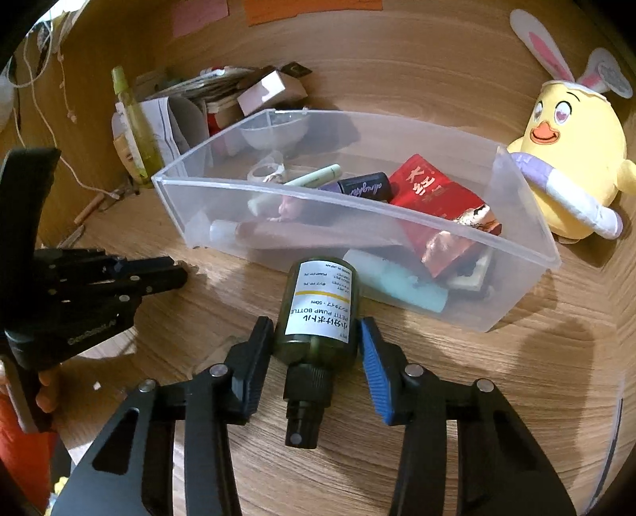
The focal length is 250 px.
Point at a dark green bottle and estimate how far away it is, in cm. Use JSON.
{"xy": [317, 326], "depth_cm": 10.2}
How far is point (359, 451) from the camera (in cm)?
9.4
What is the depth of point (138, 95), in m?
0.265
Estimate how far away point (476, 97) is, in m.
0.211
